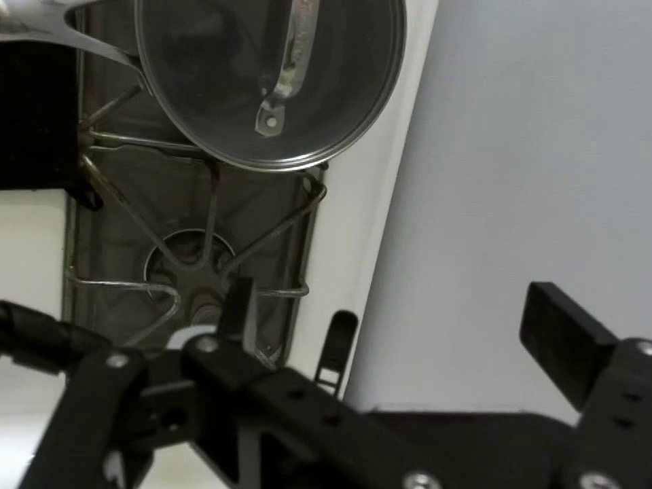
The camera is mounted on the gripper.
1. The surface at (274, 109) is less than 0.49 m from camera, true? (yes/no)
yes
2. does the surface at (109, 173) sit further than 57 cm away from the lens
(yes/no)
no
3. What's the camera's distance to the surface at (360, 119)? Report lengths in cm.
35 cm
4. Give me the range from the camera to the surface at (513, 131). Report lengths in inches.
17 in
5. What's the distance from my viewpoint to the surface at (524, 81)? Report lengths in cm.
41 cm
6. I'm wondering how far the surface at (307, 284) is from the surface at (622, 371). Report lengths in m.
0.41 m
